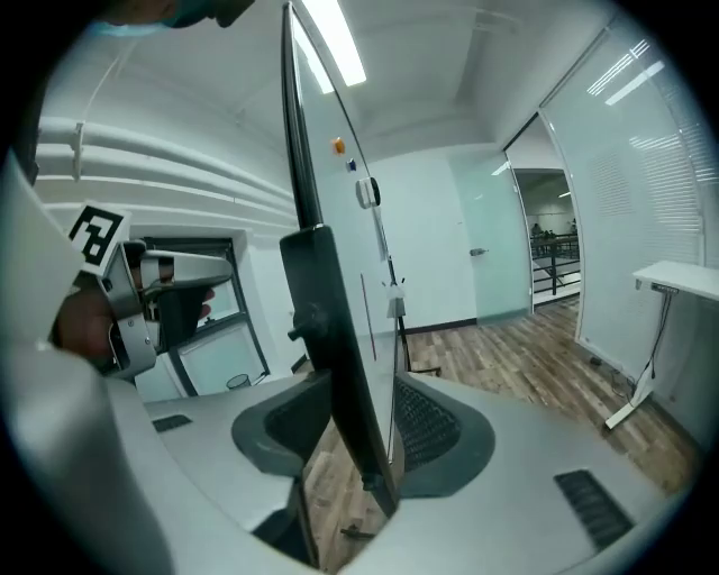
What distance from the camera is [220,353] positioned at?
1450 mm

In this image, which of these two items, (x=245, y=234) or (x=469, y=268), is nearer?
(x=245, y=234)

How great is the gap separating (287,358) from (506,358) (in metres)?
2.489

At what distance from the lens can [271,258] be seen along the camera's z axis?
6.692ft

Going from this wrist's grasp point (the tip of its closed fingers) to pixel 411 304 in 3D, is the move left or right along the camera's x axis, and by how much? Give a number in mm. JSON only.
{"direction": "right", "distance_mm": 733}

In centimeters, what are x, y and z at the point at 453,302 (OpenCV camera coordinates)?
(129.5, 21.5, 221.8)

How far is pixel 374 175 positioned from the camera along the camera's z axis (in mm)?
2174

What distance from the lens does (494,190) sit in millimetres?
1771

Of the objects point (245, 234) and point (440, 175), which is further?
point (440, 175)

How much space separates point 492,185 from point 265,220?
3.087 meters

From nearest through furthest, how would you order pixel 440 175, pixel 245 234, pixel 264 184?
pixel 264 184 < pixel 245 234 < pixel 440 175

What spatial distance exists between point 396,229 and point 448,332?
1.636 metres

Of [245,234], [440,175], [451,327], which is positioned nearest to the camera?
[245,234]

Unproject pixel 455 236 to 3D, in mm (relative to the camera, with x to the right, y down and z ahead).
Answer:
(1254, -681, 2044)

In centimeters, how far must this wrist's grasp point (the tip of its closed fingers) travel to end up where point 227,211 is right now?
207.8

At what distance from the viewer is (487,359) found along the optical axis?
1.426 meters

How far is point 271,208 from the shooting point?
6.087 feet

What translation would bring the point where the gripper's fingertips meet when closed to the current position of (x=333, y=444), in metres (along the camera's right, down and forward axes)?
(-0.205, 1.122, 0.887)

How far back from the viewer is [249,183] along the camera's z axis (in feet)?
3.859

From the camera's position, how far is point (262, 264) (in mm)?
1863

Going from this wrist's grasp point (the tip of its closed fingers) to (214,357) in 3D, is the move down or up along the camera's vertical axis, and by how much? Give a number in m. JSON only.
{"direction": "down", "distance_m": 0.678}

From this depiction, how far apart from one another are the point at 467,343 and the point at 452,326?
46.6cm

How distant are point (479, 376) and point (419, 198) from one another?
2200 millimetres

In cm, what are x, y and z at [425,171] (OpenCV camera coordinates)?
(87.6, -159.8, 198.5)

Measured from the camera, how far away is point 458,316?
2234 millimetres

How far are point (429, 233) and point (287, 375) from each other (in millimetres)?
2602

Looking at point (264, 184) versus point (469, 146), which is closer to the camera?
point (264, 184)
